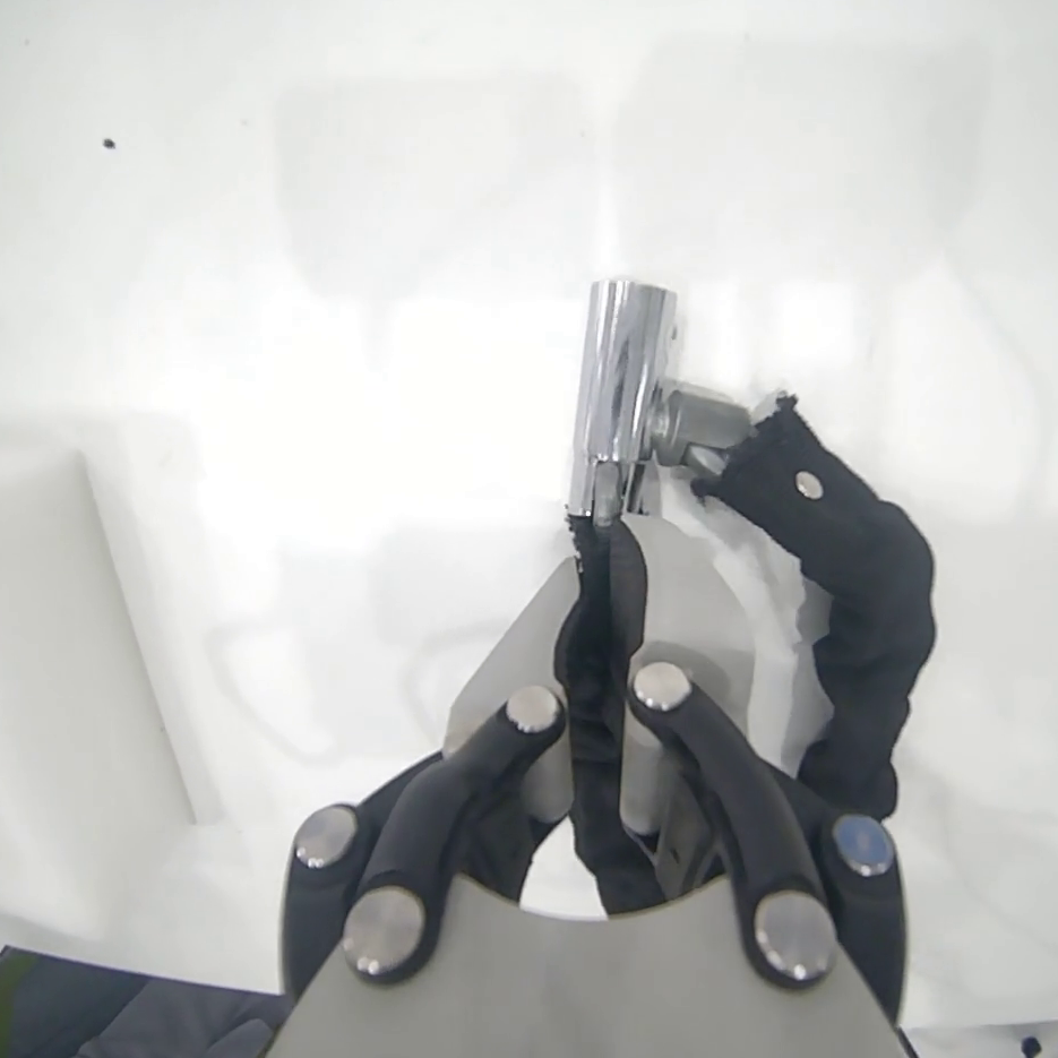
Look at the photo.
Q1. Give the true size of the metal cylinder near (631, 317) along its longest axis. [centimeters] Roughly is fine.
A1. 5 centimeters.

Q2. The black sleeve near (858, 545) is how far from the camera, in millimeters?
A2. 118 millimeters.

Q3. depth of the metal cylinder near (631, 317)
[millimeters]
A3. 108 millimeters.

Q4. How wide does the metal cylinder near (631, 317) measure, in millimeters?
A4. 16 millimeters.

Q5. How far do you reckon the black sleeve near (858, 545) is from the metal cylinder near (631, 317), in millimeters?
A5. 68 millimeters.

